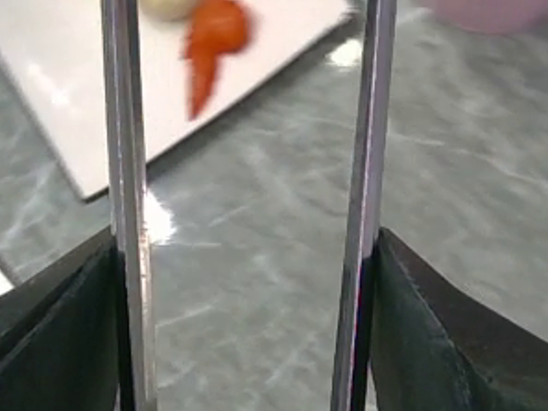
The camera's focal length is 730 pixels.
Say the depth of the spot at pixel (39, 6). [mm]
484 millimetres

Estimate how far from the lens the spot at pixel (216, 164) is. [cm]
47.7 centimetres

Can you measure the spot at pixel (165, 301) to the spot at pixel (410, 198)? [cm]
17.2 centimetres

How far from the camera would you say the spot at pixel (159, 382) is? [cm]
48.1 centimetres

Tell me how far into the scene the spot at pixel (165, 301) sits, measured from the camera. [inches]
18.9 inches

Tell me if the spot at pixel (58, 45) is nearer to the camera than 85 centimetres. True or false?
true

